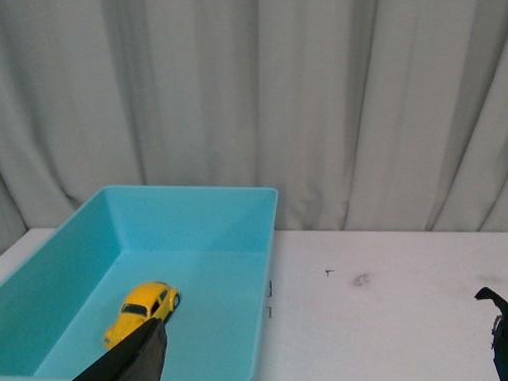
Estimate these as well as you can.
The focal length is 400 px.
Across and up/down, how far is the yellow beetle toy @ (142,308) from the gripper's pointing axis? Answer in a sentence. The sideways and vertical offset from the gripper's axis to the yellow beetle toy @ (142,308) is 15.2cm left and 19.6cm down.
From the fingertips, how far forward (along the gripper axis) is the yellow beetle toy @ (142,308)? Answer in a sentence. Along the tool axis, the yellow beetle toy @ (142,308) sits beyond the tool tip by 23.7cm.
